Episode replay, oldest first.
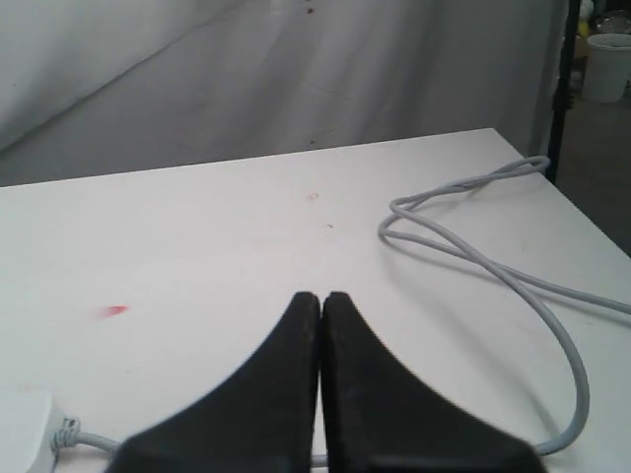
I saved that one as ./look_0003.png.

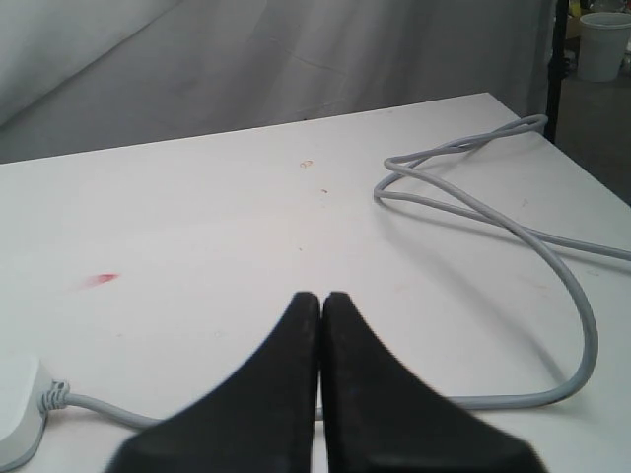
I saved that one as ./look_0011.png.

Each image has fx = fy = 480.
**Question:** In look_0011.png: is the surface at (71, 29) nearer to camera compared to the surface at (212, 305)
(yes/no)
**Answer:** No

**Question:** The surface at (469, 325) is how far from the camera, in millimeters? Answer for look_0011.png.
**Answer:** 347

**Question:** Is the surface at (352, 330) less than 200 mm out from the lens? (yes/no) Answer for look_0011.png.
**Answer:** Yes

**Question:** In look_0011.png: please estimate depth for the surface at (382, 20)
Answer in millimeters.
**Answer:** 911

